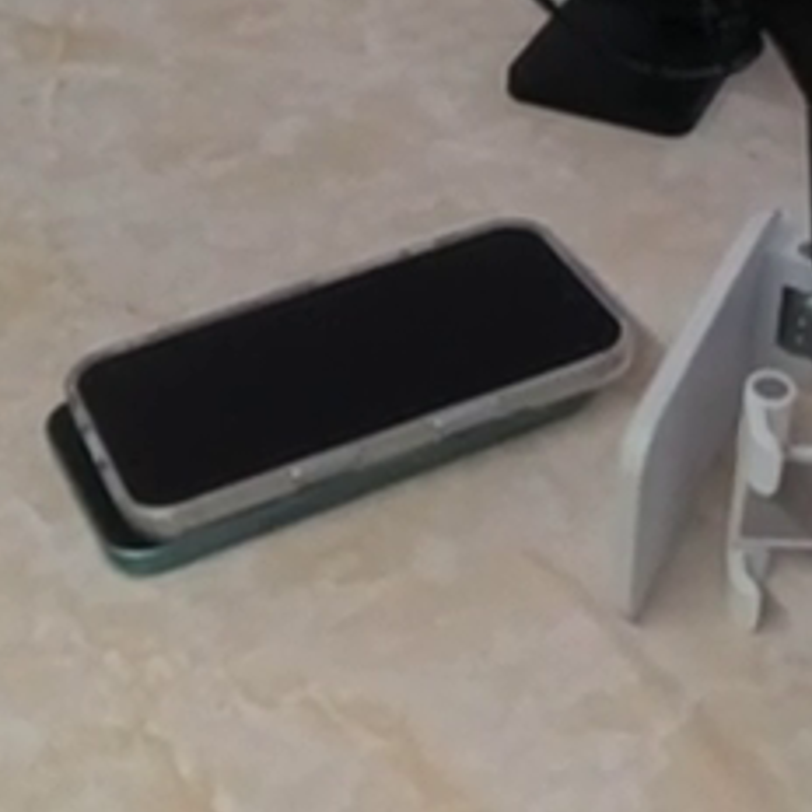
(1) What would the dark phone at pixel (292, 379) measure tip to tip?
Solution: 14.8cm
(2) Give me the depth of the dark phone at pixel (292, 379).
Solution: 48.7cm
